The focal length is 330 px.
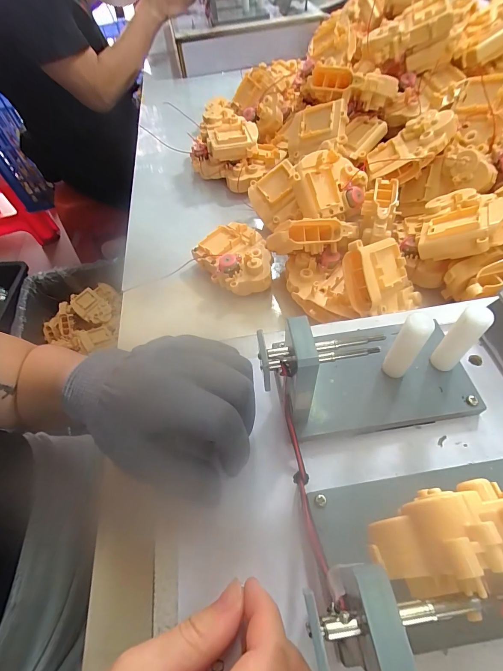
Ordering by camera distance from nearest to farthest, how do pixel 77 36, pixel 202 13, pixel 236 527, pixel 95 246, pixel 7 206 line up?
pixel 236 527, pixel 77 36, pixel 202 13, pixel 95 246, pixel 7 206

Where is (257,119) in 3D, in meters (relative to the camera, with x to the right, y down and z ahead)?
(0.009, -0.325, 0.497)

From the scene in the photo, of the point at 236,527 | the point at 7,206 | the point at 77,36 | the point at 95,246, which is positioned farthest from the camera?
the point at 7,206

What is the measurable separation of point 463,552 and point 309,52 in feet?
1.96

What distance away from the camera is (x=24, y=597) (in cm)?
30.4

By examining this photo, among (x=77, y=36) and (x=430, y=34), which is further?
(x=77, y=36)

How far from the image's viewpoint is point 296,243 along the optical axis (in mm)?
327

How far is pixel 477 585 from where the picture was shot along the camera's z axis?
0.336 feet

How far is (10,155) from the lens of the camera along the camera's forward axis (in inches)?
48.38

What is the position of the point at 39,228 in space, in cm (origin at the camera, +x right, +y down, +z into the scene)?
(-101.5, -51.4, 158.5)

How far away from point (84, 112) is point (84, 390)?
789mm

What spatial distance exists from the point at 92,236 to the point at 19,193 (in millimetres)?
598

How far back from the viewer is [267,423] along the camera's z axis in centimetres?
21.5

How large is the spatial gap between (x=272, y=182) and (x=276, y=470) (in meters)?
0.33

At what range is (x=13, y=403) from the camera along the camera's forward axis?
32.2cm

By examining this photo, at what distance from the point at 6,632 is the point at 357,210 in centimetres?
52.6

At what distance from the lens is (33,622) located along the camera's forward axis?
0.30m

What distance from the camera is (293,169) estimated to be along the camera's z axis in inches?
14.08

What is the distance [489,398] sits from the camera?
214mm

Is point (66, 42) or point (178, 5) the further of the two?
point (178, 5)

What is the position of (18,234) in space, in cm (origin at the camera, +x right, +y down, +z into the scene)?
(-109.5, -47.5, 154.9)

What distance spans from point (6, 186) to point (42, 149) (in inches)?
27.07

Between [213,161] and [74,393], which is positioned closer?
[74,393]
